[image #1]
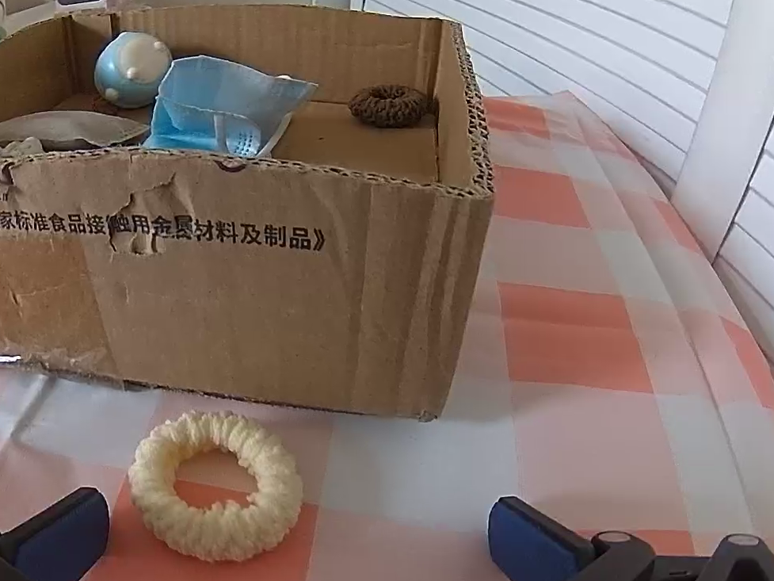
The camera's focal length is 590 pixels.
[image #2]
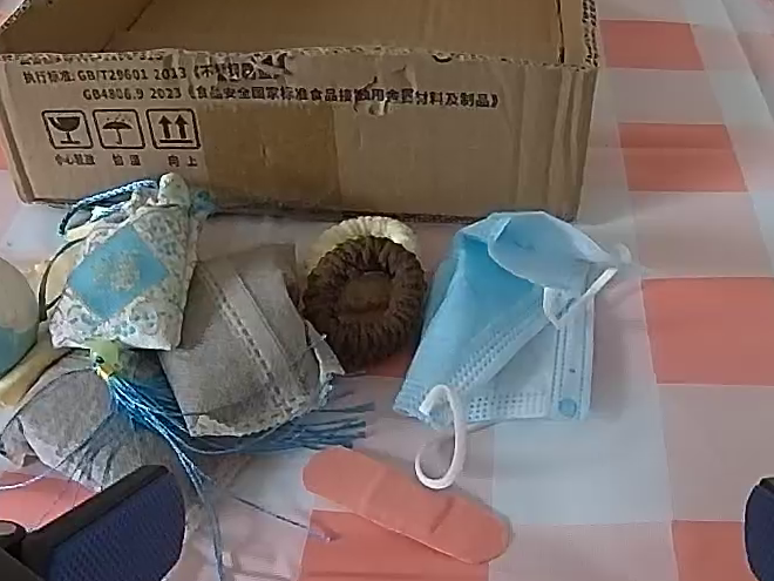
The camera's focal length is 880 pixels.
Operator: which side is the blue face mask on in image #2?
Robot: Right.
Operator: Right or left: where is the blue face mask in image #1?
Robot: Left.
